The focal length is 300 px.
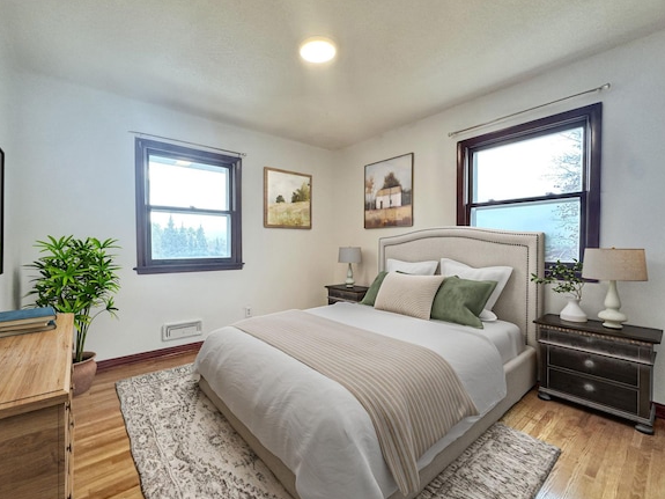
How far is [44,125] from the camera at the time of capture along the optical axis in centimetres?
252

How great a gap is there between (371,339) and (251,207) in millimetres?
2517

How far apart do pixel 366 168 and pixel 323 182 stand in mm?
700

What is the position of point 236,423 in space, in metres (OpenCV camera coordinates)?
(-0.59, 1.05, 1.81)

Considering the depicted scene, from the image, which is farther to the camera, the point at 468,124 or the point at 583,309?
the point at 468,124

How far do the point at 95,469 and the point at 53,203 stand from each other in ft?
7.33

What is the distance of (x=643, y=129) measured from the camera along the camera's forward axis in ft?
7.43

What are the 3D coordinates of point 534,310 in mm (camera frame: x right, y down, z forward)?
(1677, 514, 2611)

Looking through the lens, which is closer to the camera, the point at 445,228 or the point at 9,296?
the point at 9,296

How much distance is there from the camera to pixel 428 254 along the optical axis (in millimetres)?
3350

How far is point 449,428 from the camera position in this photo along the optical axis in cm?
154

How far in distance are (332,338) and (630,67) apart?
2875mm

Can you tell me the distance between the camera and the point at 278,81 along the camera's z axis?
2.67m

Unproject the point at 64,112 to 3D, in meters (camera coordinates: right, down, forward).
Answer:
(-2.39, -1.21, 2.61)

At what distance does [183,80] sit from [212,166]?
1065mm

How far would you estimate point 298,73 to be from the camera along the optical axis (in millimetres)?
2550

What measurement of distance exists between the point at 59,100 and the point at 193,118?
114cm

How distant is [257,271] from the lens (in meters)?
3.87

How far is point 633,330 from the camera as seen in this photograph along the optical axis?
2.15m

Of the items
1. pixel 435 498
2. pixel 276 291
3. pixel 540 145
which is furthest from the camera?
pixel 276 291

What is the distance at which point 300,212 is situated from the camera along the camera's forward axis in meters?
4.29

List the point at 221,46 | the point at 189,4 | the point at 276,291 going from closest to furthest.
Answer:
the point at 189,4 < the point at 221,46 < the point at 276,291

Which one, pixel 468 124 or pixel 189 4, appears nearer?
pixel 189 4
